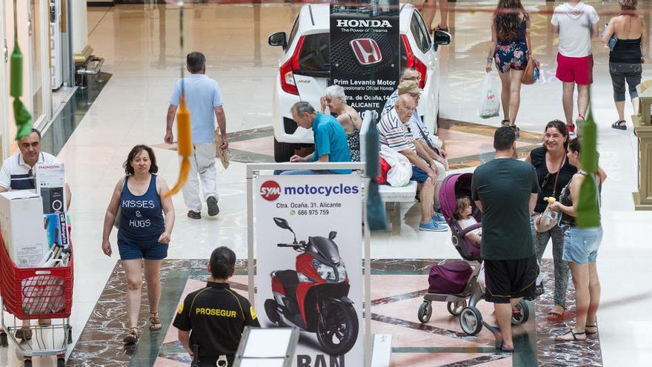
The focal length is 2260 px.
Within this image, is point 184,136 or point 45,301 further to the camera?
point 45,301

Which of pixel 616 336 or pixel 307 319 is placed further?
pixel 616 336

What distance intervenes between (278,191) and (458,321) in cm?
400

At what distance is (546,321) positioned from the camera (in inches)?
690

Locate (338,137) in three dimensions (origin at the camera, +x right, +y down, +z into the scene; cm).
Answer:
(11, -40, 1956)

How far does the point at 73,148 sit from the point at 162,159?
158 cm

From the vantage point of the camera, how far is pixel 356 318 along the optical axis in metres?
14.1

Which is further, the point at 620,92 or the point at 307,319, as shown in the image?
the point at 620,92

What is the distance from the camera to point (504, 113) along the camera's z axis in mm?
29844

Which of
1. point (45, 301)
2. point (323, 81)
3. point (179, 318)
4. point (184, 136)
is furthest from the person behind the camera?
point (323, 81)

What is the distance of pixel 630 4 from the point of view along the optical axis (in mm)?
26250

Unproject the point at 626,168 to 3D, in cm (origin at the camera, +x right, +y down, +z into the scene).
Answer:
(342, -17, 2566)

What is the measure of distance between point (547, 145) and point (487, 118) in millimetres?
12145

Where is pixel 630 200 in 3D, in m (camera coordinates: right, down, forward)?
(3.18, 0.18, 23.50)

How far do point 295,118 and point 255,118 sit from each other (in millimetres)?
12620

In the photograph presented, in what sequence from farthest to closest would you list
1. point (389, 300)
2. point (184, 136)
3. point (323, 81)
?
point (323, 81), point (389, 300), point (184, 136)

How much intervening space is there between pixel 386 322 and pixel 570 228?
1.85 m

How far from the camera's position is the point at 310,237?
1395 centimetres

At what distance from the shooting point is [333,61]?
22.5m

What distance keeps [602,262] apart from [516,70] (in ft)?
28.2

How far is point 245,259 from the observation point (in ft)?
68.1

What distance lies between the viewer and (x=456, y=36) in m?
43.7

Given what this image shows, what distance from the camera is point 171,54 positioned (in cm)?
4103
